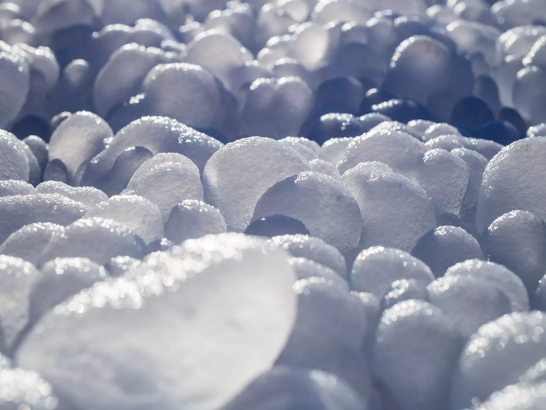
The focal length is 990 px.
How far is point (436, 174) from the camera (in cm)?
53.0
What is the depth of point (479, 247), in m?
0.480
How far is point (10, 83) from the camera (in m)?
0.615
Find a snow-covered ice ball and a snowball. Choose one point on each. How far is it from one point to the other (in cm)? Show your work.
Snow-covered ice ball: at (152, 143), depth ≈ 54.8 cm
Snowball: at (539, 183), depth ≈ 50.9 cm
Difference across the image ≈ 20.6 cm
Depth difference = 54.8 - 50.9 = 3.9 cm
Total distance = sqrt(difference across the image^2 + depth difference^2) = sqrt(20.6^2 + 3.9^2) = 21.0 cm
